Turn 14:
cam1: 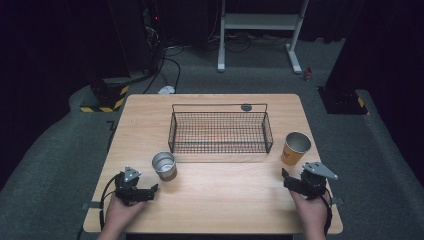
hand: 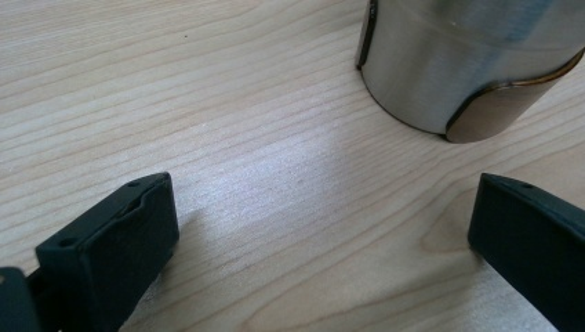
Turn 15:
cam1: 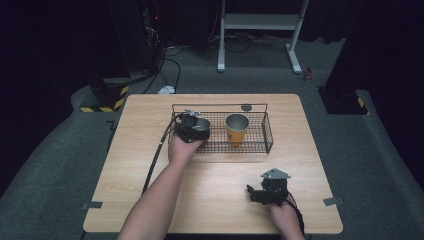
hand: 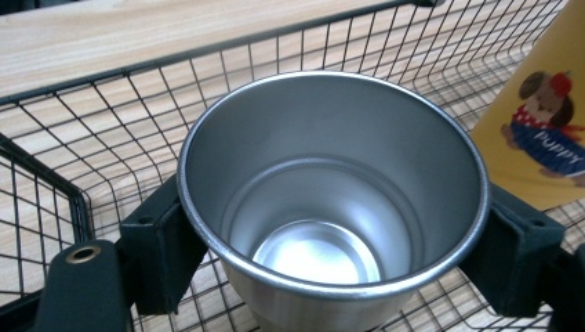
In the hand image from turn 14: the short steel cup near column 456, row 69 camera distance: 0.087 meters
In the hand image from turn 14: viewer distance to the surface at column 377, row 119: 0.117 meters
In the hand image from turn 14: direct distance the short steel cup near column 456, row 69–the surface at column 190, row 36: 0.111 meters
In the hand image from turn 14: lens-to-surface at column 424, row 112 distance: 0.106 meters
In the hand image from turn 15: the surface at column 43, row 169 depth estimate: 0.138 meters
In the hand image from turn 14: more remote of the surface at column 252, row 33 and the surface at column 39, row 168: The surface at column 252, row 33
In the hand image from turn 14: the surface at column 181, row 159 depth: 0.109 meters
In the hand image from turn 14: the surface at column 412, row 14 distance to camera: 0.085 meters
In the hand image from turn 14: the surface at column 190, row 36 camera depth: 0.137 meters
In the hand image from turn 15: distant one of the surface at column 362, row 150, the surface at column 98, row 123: The surface at column 98, row 123
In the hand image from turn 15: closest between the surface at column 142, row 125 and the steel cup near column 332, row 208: The steel cup near column 332, row 208
